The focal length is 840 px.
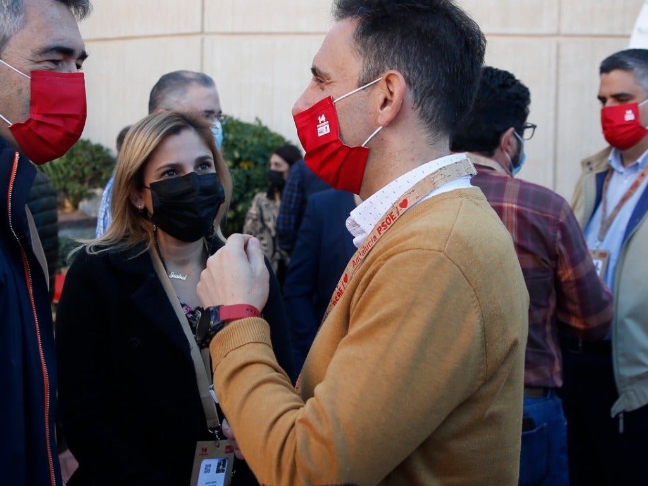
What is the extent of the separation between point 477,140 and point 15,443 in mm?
2054

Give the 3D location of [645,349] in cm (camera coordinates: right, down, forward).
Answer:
(141, 47, 376)

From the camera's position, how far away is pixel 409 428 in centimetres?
148

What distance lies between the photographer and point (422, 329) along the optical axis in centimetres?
148

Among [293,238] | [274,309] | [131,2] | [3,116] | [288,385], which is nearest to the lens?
[288,385]

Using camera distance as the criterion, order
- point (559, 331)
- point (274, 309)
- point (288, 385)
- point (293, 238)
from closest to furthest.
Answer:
point (288, 385), point (274, 309), point (559, 331), point (293, 238)

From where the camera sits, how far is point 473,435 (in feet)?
5.34

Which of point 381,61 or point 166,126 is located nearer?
point 381,61

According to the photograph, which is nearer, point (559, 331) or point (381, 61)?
point (381, 61)

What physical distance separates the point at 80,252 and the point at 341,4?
4.52 ft

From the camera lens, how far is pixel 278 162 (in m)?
7.84

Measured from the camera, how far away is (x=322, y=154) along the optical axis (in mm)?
1914

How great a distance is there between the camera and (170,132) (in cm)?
299

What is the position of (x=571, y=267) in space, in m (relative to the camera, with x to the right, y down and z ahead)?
(0.90, 0.09, 3.11)

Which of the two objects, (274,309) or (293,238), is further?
(293,238)

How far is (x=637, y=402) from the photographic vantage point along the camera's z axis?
3.73m

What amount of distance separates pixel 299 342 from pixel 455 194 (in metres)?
2.49

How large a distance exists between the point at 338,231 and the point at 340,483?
8.24 feet

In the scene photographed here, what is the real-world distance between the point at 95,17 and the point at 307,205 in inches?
293

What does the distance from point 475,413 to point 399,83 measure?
2.26 feet

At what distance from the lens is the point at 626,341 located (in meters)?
3.79

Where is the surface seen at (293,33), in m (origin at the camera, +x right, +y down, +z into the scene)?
(-0.35, -2.41, 9.61)

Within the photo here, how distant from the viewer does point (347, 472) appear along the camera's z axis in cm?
145
